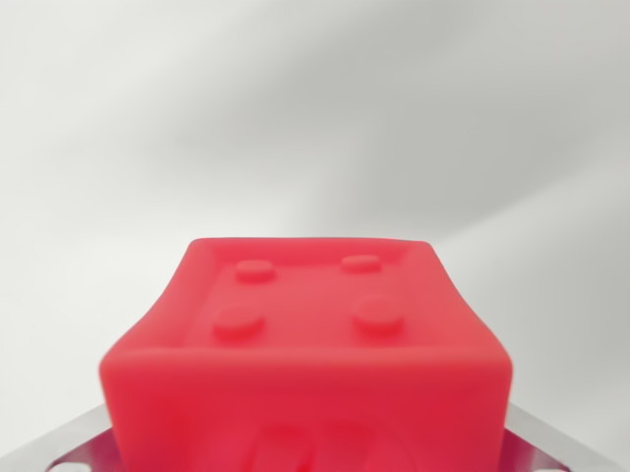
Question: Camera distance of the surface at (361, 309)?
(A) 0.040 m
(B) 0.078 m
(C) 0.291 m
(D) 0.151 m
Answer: B

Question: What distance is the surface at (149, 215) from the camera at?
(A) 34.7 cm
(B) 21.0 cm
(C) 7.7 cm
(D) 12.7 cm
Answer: B

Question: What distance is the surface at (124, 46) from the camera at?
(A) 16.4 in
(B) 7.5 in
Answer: B

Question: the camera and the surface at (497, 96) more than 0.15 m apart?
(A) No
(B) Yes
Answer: B

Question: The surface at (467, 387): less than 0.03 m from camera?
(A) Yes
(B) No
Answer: B

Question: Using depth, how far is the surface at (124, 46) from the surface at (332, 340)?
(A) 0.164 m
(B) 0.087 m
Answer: A

